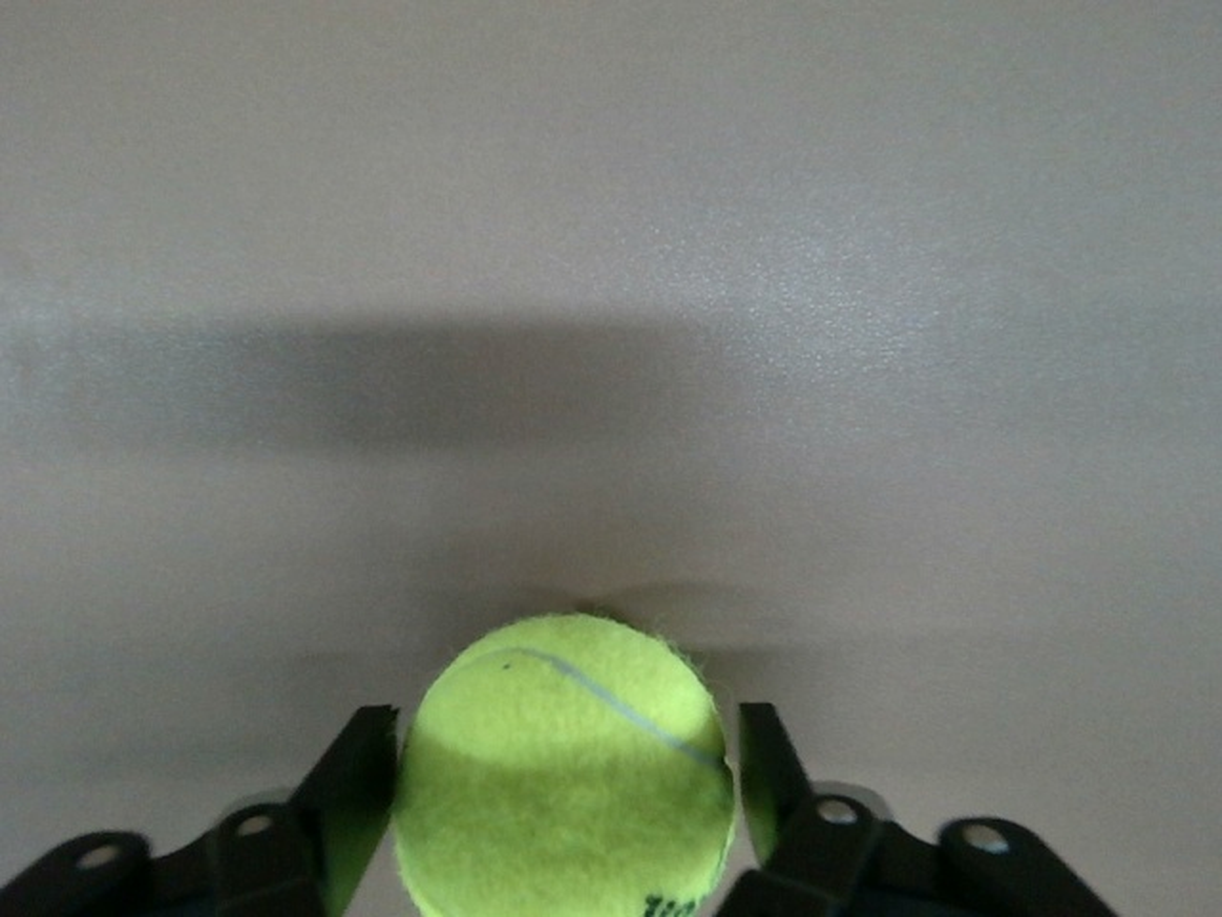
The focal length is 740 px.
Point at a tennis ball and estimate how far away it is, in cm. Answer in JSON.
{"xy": [566, 784], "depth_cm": 12.6}
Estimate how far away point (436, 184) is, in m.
0.160
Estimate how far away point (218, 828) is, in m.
0.110
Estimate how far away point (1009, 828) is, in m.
0.102
